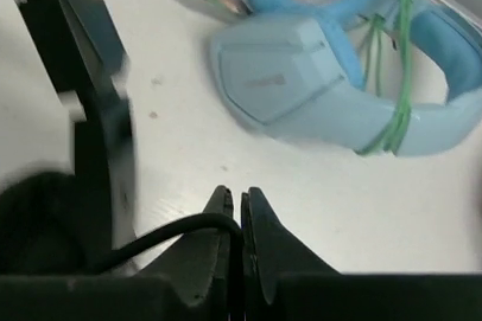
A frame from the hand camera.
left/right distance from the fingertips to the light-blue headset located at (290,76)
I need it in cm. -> 3.4cm right.
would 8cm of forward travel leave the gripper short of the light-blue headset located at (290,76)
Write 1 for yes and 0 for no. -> 1
